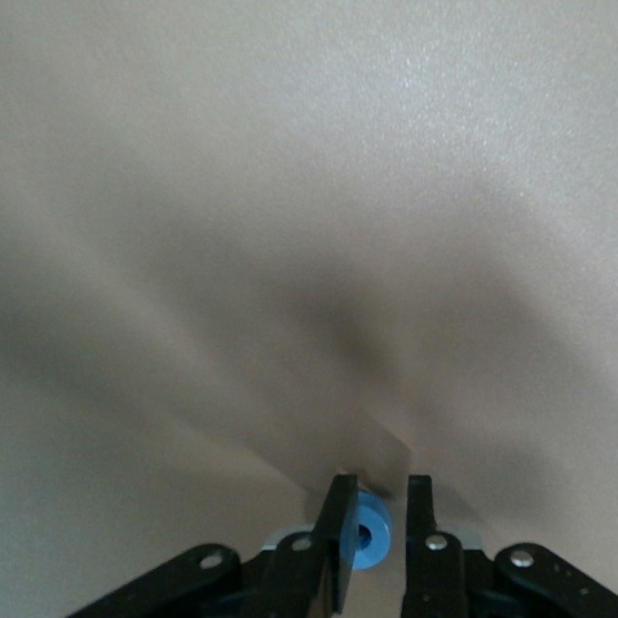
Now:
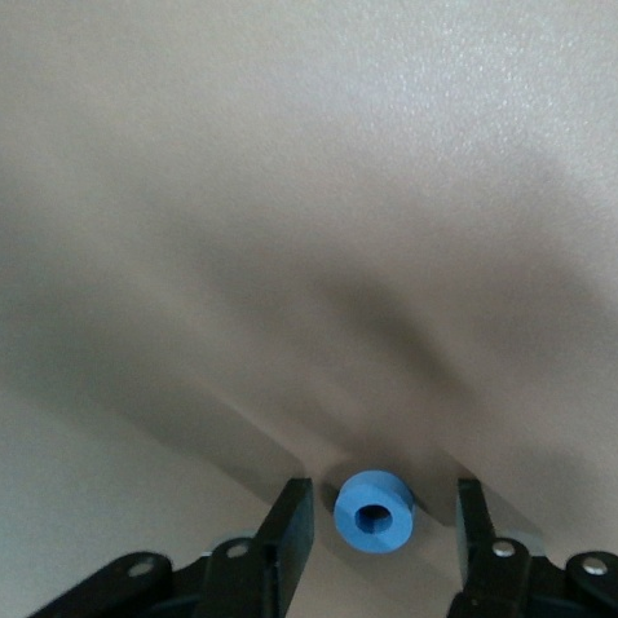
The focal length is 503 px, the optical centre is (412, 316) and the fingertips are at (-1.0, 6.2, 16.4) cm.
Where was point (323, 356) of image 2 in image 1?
[289, 359]
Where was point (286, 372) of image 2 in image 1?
[253, 376]
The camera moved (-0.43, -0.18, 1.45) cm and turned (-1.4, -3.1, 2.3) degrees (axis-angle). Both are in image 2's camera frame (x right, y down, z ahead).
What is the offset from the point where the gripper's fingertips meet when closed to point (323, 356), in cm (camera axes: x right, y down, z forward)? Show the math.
Match in image 1: (289, 359)
Lens distortion: small
Without the rotation = (289, 359) rotated by (1.4, 3.1, -2.3) degrees = (319, 351)
Shift in y = 351 − 356 = -5 px, too small to triangulate
Estimated depth ≈ 14.5 cm
Right of the camera = (x − centre x) × depth / focal length = (323 − 412) × 14.5 / 503 = -2.6 cm
Down from the camera = (y − centre y) × depth / focal length = (356 − 316) × 14.5 / 503 = 1.2 cm
From the fingertips = (right, down, depth) − fingertips = (-2.6, 1.2, 14.5) − (-1.0, 6.2, 16.4) = (-1.6, -5.0, -1.9) cm
Would the fingertips close on that exact spot? no
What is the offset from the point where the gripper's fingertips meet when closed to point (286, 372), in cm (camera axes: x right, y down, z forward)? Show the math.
Match in image 1: (253, 376)
Lens distortion: small
Without the rotation = (253, 376) rotated by (1.4, 3.1, -2.3) degrees = (285, 368)
Shift in y = 368 − 372 = -4 px, too small to triangulate
Estimated depth ≈ 14.8 cm
Right of the camera = (x − centre x) × depth / focal length = (286 − 412) × 14.8 / 503 = -3.7 cm
Down from the camera = (y − centre y) × depth / focal length = (372 − 316) × 14.8 / 503 = 1.6 cm
From the fingertips = (right, down, depth) − fingertips = (-3.7, 1.6, 14.8) − (-1.0, 6.2, 16.4) = (-2.7, -4.6, -1.6) cm
Would the fingertips close on that exact spot? no
